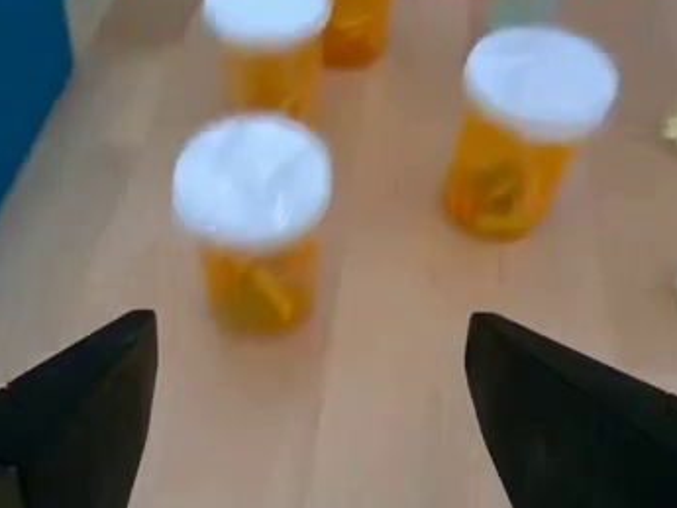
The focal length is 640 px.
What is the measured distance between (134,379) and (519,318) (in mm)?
169

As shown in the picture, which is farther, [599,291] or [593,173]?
[593,173]

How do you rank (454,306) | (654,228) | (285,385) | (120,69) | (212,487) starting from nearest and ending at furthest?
(212,487) → (285,385) → (454,306) → (654,228) → (120,69)

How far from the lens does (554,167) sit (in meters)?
0.222

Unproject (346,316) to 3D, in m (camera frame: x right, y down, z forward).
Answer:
(0.002, 0.022, 0.230)

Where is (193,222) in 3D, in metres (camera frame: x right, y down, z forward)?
(-0.041, -0.009, 0.174)

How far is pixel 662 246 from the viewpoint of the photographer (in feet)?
0.846

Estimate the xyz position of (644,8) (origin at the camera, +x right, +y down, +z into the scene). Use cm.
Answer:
(15.5, -12.6, 34.5)

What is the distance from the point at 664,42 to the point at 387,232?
0.186 metres

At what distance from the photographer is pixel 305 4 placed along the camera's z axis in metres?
0.229

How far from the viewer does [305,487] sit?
0.196 m

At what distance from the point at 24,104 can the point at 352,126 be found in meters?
0.141

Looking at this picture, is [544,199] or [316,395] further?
[544,199]

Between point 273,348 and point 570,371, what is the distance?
14.5cm

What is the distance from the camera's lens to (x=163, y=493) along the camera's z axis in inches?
7.49

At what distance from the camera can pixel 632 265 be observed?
252mm

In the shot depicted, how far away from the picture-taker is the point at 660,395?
0.082 metres

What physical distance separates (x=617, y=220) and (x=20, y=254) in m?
0.234

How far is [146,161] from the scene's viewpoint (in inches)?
10.47

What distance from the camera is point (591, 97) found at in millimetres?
207

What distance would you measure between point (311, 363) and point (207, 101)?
0.140 m

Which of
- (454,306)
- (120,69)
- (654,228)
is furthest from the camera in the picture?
(120,69)
